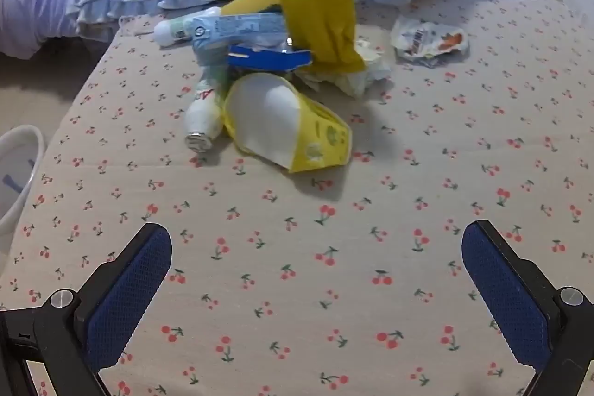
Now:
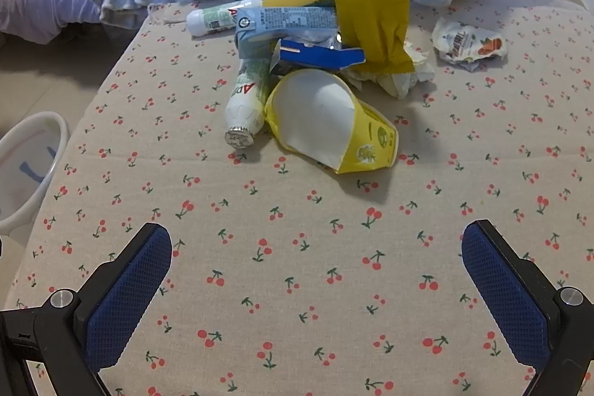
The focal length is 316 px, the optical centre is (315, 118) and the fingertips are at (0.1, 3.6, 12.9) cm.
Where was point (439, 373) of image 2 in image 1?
[395, 368]
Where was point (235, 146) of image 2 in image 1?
[195, 150]
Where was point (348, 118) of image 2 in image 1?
[294, 118]
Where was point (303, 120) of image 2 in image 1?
[256, 123]
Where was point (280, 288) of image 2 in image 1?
[237, 284]
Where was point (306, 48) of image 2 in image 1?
[255, 53]
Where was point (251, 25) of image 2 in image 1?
[206, 33]
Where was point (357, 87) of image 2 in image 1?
[313, 88]
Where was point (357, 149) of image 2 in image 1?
[305, 148]
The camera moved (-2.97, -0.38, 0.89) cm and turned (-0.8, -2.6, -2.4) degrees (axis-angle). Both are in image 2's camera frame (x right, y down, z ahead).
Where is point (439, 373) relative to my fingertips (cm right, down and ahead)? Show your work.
In image 1: (395, 368)
Lens distortion: too large to triangulate
Depth ≈ 15.3 cm
Right of the camera ≈ 8.6 cm
Down from the camera ≈ 17.7 cm
Offset = (right, down, depth) - fingertips = (8.6, 17.7, 15.3) - (0.1, 3.6, 12.9) = (8.5, 14.1, 2.4) cm
Is that point where the fingertips would close? no
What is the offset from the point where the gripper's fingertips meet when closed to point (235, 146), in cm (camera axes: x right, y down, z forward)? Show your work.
In image 1: (195, 150)
Lens distortion: too large to triangulate
Depth ≈ 29.1 cm
Right of the camera ≈ -7.6 cm
Down from the camera ≈ 2.6 cm
Offset = (right, down, depth) - fingertips = (-7.6, 2.6, 29.1) - (0.1, 3.6, 12.9) = (-7.7, -1.0, 16.2) cm
Is that point where the fingertips would close? no
